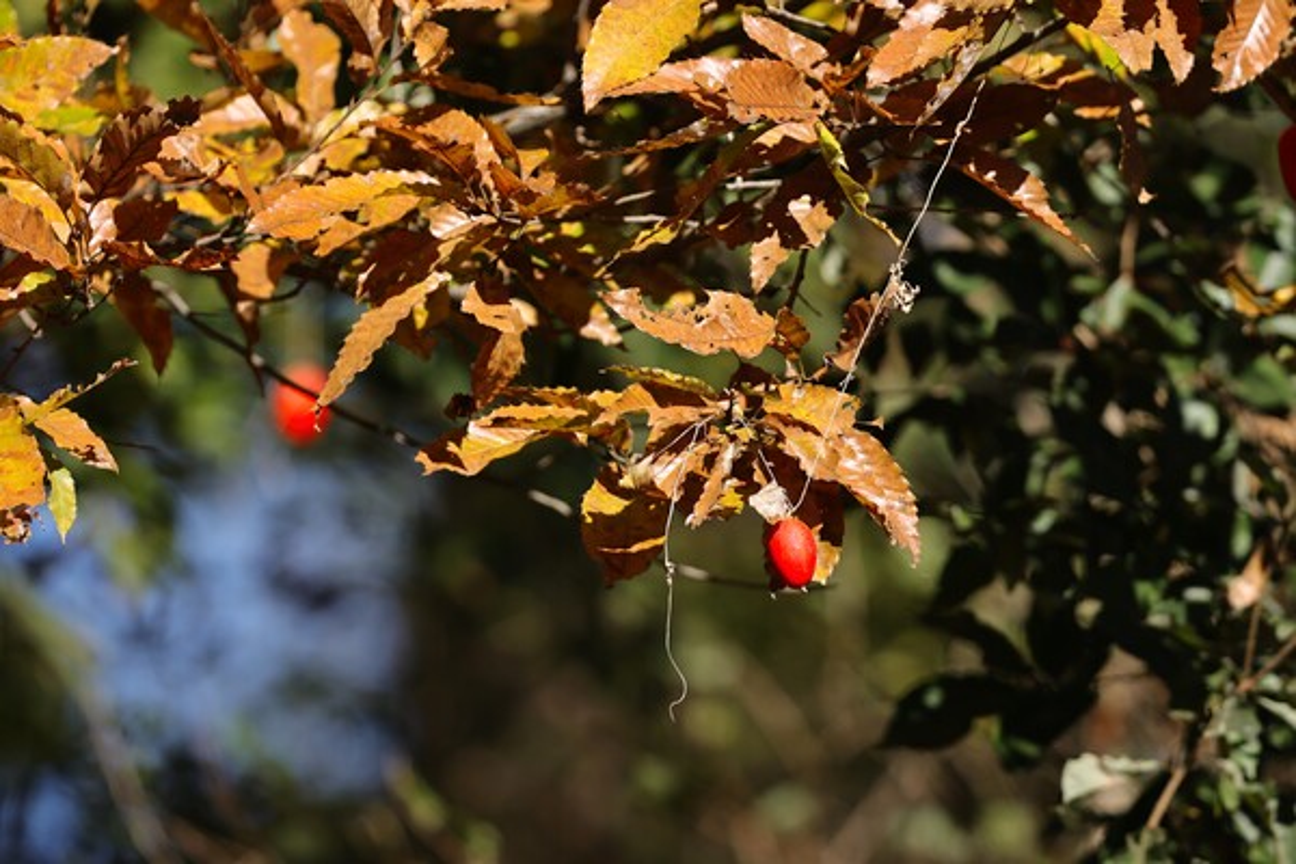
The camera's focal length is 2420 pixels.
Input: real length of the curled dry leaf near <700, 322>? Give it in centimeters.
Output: 8.5 cm.
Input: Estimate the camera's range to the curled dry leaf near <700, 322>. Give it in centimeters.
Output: 119.5 cm.
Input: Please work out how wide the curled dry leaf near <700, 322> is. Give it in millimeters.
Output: 30 mm.
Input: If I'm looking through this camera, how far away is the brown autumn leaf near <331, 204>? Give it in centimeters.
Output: 122.0 cm.
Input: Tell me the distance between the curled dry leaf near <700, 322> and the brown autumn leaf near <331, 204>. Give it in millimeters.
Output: 197 mm.
